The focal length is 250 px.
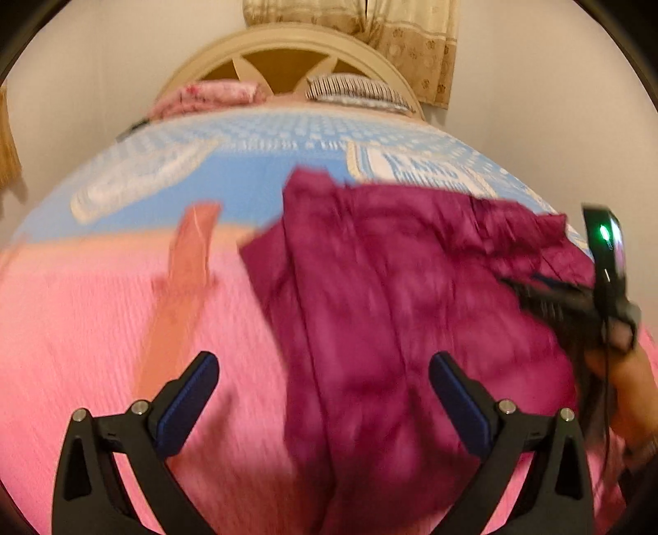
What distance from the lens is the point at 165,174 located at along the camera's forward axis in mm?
338

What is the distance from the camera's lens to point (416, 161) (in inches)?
18.32

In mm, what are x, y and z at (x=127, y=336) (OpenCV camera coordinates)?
(-145, 42, 144)

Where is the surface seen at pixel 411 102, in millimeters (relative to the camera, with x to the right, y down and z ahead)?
(604, -1200, 1319)

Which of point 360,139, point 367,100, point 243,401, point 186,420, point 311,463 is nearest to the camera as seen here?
point 186,420

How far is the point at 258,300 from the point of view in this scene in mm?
186

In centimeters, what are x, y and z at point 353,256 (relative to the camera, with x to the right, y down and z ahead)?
(2.0, -1.5, 16.2)

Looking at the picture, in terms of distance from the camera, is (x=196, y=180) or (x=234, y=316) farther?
(x=196, y=180)

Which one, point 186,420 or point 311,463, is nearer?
point 186,420

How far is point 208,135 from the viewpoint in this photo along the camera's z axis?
512 millimetres

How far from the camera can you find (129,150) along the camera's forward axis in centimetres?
48.7

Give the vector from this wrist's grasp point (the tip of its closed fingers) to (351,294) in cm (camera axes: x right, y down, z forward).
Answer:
(1.7, -2.7, 0.8)

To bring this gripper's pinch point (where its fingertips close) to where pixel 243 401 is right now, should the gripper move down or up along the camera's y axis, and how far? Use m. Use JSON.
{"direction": "down", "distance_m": 0.038}

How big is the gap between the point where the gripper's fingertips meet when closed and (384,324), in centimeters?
3.6

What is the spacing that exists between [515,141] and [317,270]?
197.1 cm

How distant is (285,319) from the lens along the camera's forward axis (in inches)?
5.65

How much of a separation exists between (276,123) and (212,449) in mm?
734

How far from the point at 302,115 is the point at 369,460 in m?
0.91

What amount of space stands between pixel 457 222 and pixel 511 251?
8.2 cm

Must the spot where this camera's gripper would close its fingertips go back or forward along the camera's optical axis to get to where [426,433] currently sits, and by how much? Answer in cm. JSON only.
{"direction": "back", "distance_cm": 3.2}

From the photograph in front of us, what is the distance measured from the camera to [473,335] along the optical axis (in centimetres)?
14.6

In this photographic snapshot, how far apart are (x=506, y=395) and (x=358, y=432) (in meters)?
0.10

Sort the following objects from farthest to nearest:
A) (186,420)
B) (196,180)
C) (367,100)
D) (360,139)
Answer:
(367,100) > (360,139) > (196,180) > (186,420)

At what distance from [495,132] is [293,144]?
1.86m

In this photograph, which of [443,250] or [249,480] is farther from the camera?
[443,250]

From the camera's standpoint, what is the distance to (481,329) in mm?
149

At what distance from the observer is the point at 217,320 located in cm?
16.9
